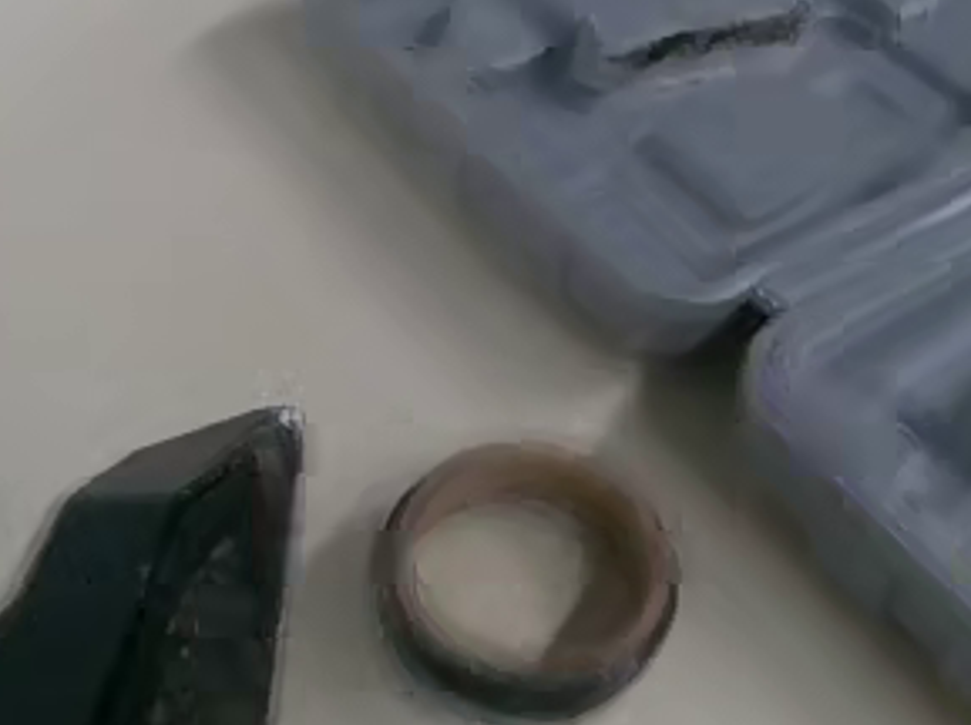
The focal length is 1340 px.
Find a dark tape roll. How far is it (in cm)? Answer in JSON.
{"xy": [613, 632], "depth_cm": 18.3}
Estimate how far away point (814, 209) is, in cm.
24.0
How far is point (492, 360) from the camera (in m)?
0.217
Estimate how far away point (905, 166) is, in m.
0.254
